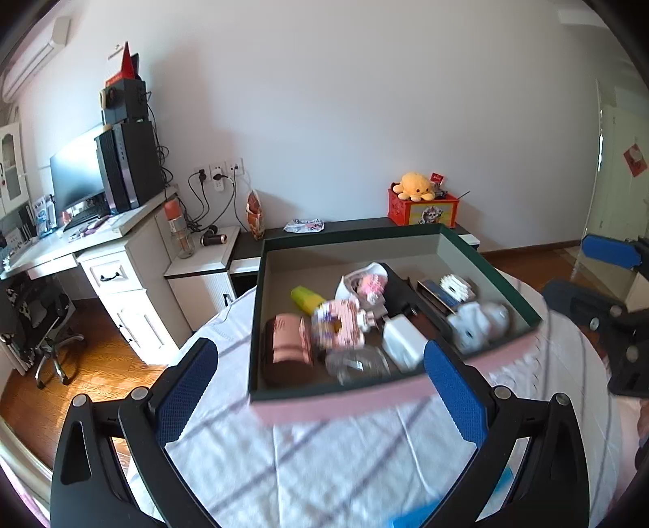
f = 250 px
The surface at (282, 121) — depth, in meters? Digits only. 1.018
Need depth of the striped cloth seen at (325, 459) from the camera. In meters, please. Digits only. 0.153
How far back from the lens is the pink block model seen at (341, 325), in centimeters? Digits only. 23.2
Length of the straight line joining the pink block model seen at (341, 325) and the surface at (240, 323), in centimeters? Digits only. 12.9
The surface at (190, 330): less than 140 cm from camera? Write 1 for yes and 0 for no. 1
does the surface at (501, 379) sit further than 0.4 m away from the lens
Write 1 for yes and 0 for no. 0
